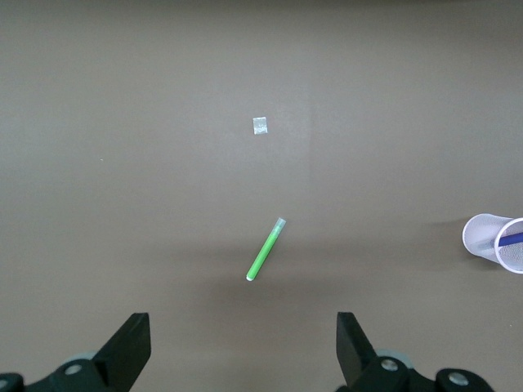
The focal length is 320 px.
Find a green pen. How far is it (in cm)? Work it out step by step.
Location: (280, 224)
Endpoints: (248, 280), (283, 218)
Apparent span = sqrt((283 - 248)**2 + (280 - 218)**2) = 71 px
True span ~ 13.2 cm
Depth = focal length * true span / apparent span = 320 * 13.2 / 71 = 59.5 cm
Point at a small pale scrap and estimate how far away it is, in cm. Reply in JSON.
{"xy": [260, 122], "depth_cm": 57.0}
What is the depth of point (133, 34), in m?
0.559
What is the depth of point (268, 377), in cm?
61.5
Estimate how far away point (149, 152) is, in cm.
57.9
